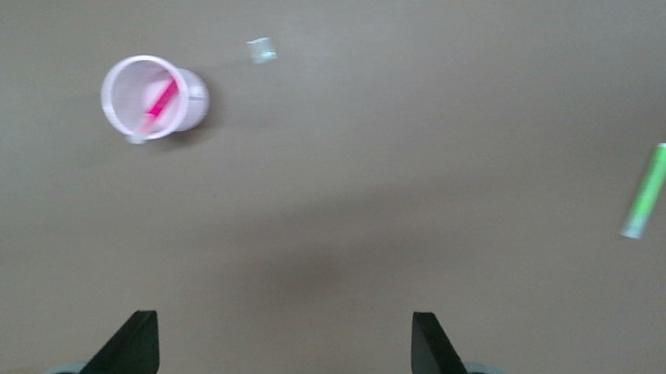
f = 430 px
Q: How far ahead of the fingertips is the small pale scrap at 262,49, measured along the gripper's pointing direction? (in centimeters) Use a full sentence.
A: The forward offset of the small pale scrap at 262,49 from the gripper's fingertips along the approach axis is 39.8 centimeters.
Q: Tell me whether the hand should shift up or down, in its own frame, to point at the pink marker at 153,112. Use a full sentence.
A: In the gripper's frame, the vertical direction toward the pink marker at 153,112 is up.
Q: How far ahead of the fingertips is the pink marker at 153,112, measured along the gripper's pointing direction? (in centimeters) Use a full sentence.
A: The forward offset of the pink marker at 153,112 from the gripper's fingertips along the approach axis is 32.8 centimeters.
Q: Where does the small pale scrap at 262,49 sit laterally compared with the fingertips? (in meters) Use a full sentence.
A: I need to move sideways to line up with the small pale scrap at 262,49, and the move is 0.056 meters to the left.
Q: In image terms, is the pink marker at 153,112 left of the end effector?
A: yes
